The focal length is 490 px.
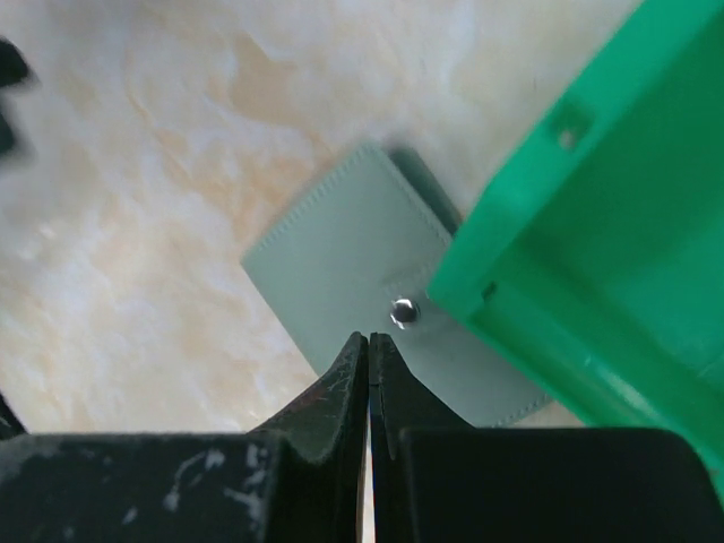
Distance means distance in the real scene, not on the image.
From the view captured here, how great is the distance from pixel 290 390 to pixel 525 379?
0.332ft

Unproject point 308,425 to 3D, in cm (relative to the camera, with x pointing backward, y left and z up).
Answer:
(-7.9, 0.9, -2.5)

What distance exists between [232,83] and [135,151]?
59mm

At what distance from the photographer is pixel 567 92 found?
80mm

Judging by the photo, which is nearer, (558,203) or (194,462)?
(194,462)

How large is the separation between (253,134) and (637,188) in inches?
5.47

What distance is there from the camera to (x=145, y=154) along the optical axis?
0.715 feet

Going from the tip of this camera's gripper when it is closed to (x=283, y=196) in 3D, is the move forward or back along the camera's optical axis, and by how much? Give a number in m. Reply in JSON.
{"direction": "forward", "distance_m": 0.046}

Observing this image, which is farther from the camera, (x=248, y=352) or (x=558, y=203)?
(x=248, y=352)

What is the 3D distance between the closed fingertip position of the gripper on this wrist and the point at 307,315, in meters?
0.041

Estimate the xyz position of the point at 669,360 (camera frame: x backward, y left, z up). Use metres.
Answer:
(-0.147, -0.096, -0.028)

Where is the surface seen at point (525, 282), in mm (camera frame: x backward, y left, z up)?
(-129, -44, -3)

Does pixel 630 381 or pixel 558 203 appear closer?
pixel 630 381

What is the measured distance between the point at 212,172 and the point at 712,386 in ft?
0.645

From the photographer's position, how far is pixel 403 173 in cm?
17.4

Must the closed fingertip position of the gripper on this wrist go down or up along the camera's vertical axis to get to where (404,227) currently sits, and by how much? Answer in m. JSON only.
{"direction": "up", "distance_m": 0.036}

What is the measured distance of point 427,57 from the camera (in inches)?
6.47

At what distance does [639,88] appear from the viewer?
0.246ft

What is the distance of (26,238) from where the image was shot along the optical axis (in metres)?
0.257

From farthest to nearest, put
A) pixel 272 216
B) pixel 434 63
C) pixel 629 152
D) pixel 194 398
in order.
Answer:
pixel 194 398
pixel 272 216
pixel 434 63
pixel 629 152

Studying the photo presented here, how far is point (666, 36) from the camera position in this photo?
0.072m

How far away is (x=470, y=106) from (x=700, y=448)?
118mm

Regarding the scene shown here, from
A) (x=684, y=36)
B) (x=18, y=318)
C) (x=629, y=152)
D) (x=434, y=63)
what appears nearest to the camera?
(x=684, y=36)

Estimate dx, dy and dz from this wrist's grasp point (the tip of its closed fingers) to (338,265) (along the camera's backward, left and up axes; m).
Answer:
(-0.023, 0.011, 0.024)

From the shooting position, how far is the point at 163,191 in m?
0.217

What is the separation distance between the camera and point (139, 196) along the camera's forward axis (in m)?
0.223

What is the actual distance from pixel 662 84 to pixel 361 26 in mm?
99
